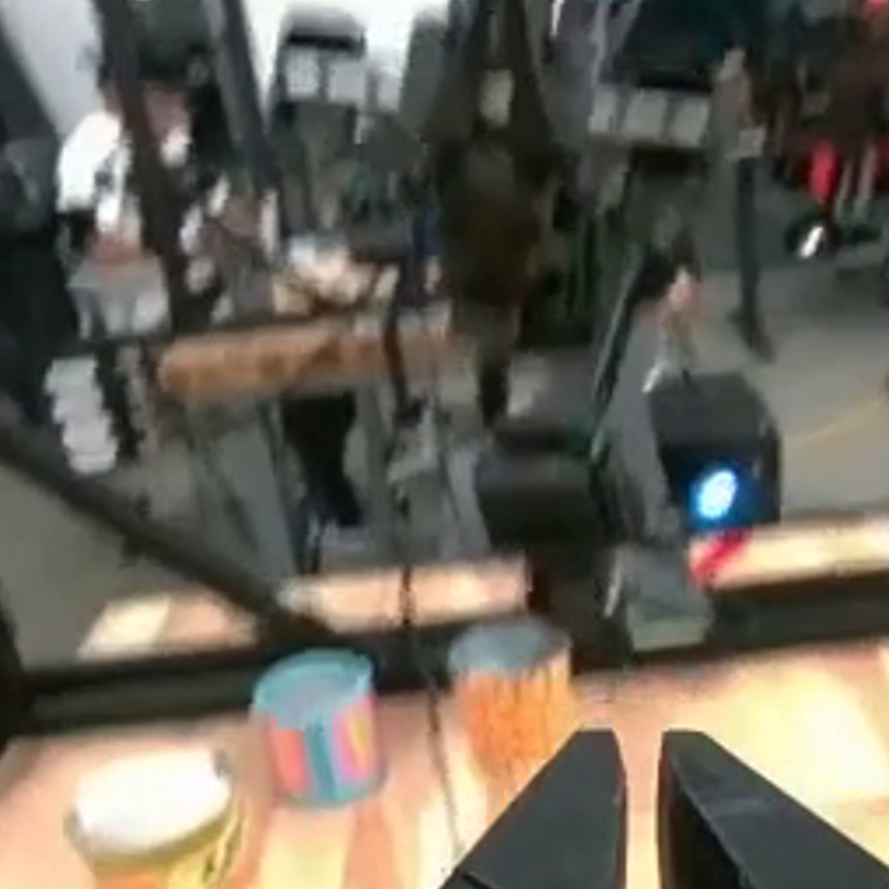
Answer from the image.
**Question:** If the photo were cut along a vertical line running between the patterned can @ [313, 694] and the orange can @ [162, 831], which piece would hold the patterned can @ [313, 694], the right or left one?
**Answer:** right

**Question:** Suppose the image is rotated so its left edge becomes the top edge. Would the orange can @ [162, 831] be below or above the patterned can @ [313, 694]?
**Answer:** above

